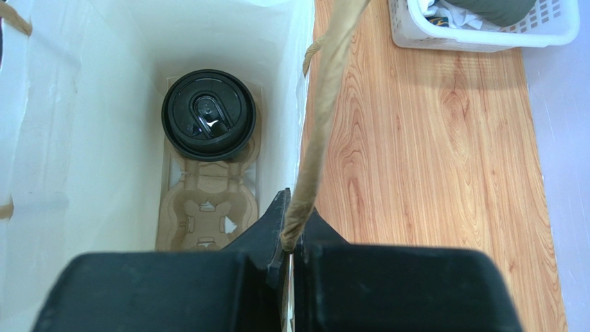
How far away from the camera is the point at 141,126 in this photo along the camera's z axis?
27.6cm

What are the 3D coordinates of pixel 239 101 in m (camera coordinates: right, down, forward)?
(-0.050, -0.060, 0.285)

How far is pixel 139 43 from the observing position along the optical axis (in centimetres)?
25.3

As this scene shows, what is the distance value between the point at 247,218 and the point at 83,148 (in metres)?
0.180

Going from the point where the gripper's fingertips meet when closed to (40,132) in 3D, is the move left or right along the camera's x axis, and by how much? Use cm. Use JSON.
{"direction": "left", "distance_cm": 13.7}

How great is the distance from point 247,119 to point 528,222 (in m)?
0.489

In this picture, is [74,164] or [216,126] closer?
[74,164]

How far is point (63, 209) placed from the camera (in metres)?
0.182

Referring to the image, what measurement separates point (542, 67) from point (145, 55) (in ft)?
1.948

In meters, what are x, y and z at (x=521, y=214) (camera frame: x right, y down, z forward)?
(0.374, 0.083, 0.480)

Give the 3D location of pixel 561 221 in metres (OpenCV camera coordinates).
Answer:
(0.432, 0.093, 0.472)

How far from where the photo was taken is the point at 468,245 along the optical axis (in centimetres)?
45.1

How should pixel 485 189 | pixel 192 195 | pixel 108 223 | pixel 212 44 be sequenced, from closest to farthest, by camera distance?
pixel 108 223
pixel 212 44
pixel 192 195
pixel 485 189

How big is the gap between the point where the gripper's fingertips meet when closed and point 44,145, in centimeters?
14.2

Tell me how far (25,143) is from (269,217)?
14.2 cm

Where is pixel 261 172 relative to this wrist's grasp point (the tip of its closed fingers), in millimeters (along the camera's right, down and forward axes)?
(-33, -8, 183)

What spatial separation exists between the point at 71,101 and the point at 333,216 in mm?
319

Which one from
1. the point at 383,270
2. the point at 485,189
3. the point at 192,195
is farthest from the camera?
the point at 485,189

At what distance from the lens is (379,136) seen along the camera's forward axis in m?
0.441

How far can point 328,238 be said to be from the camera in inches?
3.43

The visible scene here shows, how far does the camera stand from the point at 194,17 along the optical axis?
0.238m

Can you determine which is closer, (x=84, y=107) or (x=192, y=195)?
(x=84, y=107)

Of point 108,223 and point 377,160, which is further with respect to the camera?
point 377,160

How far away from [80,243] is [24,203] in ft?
0.177

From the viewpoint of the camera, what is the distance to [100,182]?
21.9 cm

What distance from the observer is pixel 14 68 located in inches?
6.02

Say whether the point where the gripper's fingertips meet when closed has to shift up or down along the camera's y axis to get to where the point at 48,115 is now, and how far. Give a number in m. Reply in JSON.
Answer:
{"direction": "up", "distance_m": 0.045}
